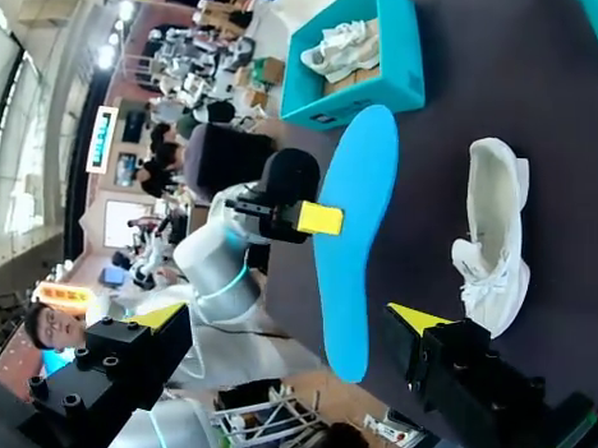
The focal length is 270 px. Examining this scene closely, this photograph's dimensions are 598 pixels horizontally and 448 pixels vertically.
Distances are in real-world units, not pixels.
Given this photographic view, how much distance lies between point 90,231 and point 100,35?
517.7cm

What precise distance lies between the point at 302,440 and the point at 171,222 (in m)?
2.545

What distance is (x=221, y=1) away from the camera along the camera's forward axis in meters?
4.256

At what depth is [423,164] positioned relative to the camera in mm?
478

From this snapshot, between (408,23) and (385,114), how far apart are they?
0.441 metres

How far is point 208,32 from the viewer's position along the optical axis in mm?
3380

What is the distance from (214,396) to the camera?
247.1 cm

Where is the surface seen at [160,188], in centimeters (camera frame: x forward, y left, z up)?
(302.5, 172.9, 43.4)

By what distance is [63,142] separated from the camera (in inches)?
182.83

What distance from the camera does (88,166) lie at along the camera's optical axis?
536.5 centimetres

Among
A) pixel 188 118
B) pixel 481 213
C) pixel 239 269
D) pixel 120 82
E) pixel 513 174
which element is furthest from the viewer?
pixel 120 82

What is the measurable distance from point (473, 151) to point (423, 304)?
0.298m

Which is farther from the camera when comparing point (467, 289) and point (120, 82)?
point (120, 82)

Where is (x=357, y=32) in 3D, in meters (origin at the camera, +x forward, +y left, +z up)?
(0.497, -0.141, 0.440)

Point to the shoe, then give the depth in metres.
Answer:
(493, 234), 0.323 metres

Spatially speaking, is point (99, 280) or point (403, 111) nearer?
point (403, 111)

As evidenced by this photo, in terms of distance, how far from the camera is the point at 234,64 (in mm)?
3756

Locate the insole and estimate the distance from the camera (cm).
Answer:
(353, 241), 20.9 cm

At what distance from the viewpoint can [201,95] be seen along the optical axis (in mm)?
4714
